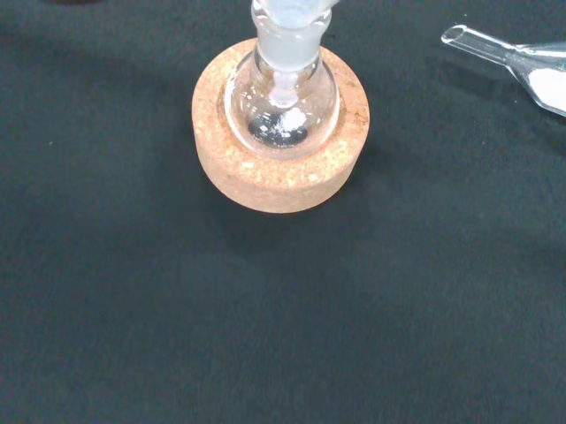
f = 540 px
what depth is pixel (251, 160) at
(in inches) Leave out the unit.
9.0
Which one is farther, camera-wise: pixel (289, 91) or pixel (543, 92)?
pixel (543, 92)
Estimate how far from the lens pixel (535, 50) is. (in inches) Leave out the unit.
10.9
Estimate how far from the lens pixel (315, 91) is. (in inches) Leave out the unit.
8.7
How far away does pixel (320, 404) sit from the point where this was shot in inches? Leave out the unit.
8.8
